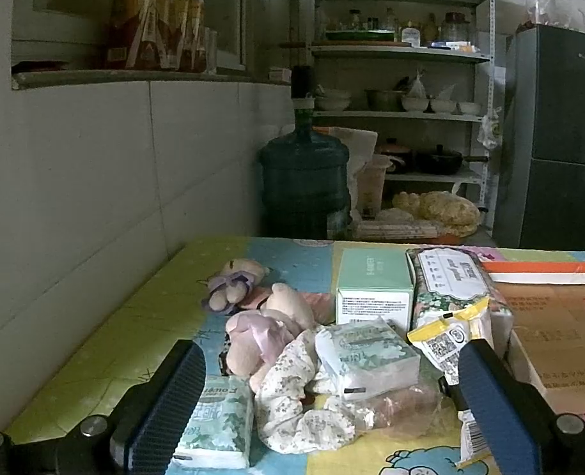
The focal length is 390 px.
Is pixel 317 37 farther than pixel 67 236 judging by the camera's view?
Yes

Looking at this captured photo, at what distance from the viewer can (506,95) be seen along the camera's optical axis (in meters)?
1.998

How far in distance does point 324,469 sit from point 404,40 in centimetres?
228.5

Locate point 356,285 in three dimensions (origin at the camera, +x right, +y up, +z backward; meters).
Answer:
(0.053, -0.041, -0.326)

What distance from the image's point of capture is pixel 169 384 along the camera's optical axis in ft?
0.297

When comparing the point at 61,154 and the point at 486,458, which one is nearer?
the point at 486,458

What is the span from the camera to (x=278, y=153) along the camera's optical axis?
1.103 m

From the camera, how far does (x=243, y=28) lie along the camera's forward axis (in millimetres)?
1191

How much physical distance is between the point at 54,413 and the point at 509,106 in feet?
7.950

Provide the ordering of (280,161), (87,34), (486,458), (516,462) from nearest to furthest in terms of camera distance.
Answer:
(516,462) → (486,458) → (87,34) → (280,161)

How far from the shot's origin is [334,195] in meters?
1.137

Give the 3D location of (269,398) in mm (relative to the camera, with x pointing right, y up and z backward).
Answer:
(-18, -116, -267)

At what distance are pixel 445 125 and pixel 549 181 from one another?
71.0 cm

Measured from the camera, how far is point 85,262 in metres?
0.387

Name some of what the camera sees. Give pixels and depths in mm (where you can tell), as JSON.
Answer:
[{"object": "yellow-edged snack bag", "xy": [450, 342], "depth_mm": 235}, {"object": "water jug", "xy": [305, 182]}, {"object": "floral tissue packet", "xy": [450, 281], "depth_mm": 333}, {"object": "green box", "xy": [375, 288], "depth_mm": 321}, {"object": "floral cloth", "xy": [295, 390], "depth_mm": 270}, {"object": "dark fridge", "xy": [562, 138], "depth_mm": 1638}]

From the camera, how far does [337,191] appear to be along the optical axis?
44.93 inches

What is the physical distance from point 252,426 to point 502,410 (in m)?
0.225

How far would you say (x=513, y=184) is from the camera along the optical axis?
6.399 ft
